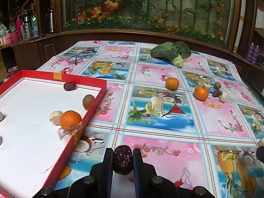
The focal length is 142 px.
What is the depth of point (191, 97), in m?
0.299
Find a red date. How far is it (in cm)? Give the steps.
Pixel: (123, 161)
Endpoints: (123, 144), (123, 175)
Size in the image = 175 − 144 = 31 px
Real size ≈ 2.6 cm
Depth = focal length × real size ÷ size in the image = 142 × 2.6 ÷ 31 = 11.9 cm
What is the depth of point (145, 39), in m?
1.145
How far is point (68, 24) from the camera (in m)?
1.187
